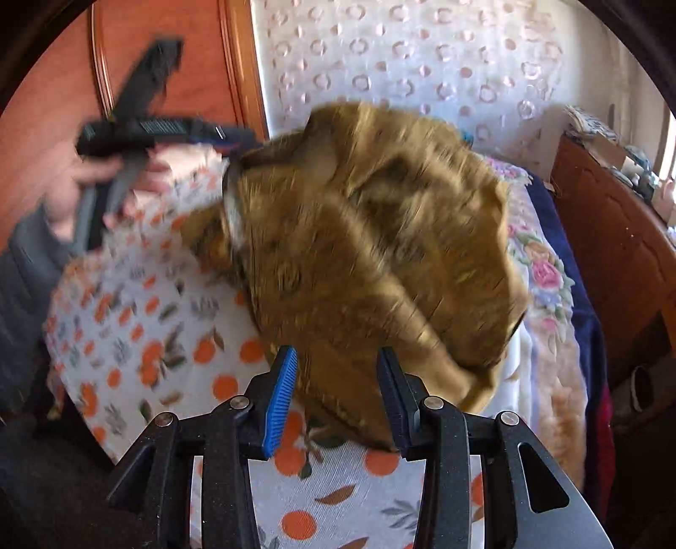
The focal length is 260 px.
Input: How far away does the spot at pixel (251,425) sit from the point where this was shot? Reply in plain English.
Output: The spot at pixel (251,425) appears at a camera distance of 7.2 centimeters.
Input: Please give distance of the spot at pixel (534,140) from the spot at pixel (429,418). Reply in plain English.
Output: Taking depth into account, the spot at pixel (534,140) and the spot at pixel (429,418) are 225.1 centimeters apart.
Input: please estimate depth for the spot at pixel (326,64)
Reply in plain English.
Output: The spot at pixel (326,64) sits 147.7 centimeters from the camera.
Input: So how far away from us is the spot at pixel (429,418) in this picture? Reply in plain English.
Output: From where the picture was taken, the spot at pixel (429,418) is about 7.3 centimeters away.
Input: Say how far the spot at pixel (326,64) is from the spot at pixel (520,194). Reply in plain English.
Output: distance from the spot at pixel (326,64) to the spot at pixel (520,194) is roughly 170.9 centimeters
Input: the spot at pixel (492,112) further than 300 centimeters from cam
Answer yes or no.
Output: No.
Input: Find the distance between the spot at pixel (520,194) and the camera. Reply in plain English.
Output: The picture puts the spot at pixel (520,194) at a depth of 86.3 centimeters.
